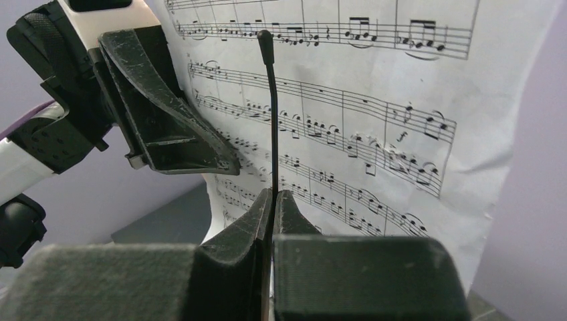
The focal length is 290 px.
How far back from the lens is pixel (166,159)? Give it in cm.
I'd say 22 centimeters.
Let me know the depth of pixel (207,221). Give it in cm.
Its depth is about 84 centimeters.
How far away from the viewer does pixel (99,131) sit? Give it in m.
0.29 meters.
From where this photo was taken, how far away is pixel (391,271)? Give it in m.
It's roughly 0.03 meters from the lens.
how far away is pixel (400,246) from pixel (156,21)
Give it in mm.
Looks like 239 millimeters.
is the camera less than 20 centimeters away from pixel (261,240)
yes
